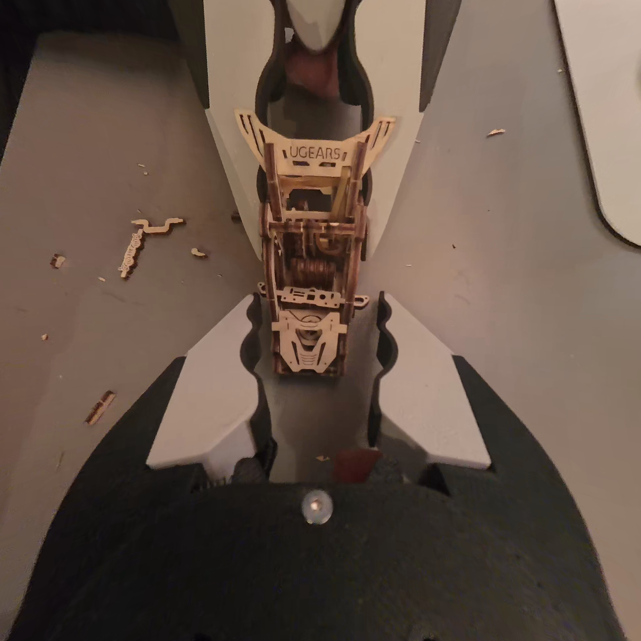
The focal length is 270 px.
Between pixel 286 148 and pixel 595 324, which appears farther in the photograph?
pixel 595 324

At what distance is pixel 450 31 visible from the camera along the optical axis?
9.5cm

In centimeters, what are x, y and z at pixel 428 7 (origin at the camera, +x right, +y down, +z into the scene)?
(3.7, -10.8, 9.3)

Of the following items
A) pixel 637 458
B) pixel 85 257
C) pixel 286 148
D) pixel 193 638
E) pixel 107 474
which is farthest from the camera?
pixel 85 257

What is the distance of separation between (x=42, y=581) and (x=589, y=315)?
0.23m

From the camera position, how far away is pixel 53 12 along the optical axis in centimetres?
19.6

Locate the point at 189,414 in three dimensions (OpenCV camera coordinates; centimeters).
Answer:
(-3.4, 2.4, 7.0)

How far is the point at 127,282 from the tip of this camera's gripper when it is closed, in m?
0.12

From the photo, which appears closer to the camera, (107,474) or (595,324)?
(107,474)

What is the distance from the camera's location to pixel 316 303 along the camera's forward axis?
128 mm

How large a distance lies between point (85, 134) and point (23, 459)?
211 millimetres

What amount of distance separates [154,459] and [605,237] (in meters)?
0.24

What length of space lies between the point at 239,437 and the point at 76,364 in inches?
5.91

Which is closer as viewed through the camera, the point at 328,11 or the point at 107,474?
the point at 107,474

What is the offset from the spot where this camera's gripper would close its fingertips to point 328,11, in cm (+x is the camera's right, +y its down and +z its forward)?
(0.3, -11.3, -4.1)

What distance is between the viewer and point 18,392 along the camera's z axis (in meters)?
0.15

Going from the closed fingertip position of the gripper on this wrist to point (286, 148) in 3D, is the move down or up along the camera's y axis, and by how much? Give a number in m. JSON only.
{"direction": "up", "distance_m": 0.049}

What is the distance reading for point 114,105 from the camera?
0.19 m

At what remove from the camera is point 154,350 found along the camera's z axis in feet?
0.51

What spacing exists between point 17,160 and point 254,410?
0.26 metres

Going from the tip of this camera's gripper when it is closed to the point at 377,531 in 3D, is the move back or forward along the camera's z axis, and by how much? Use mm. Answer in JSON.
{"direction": "back", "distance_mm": 106}

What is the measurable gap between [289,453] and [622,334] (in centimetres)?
19.1

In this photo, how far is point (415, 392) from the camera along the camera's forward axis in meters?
0.08

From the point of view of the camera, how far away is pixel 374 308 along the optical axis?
0.16 m

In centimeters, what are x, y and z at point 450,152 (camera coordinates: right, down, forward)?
(8.5, -10.9, 17.5)

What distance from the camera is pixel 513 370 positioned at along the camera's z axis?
14.5 centimetres

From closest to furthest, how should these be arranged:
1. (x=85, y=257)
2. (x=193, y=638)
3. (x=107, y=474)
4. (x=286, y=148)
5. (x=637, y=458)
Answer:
(x=193, y=638), (x=107, y=474), (x=286, y=148), (x=637, y=458), (x=85, y=257)
